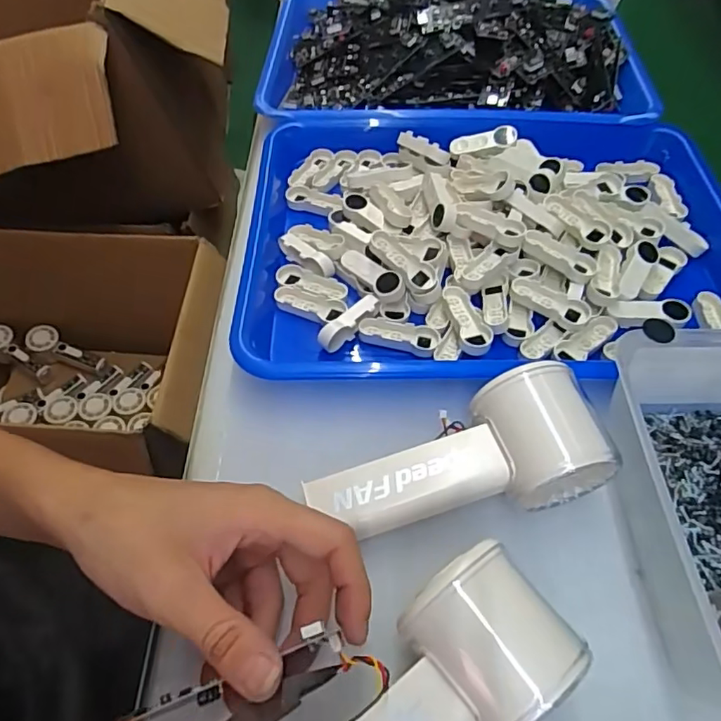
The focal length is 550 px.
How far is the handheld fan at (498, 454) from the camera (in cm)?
27.2
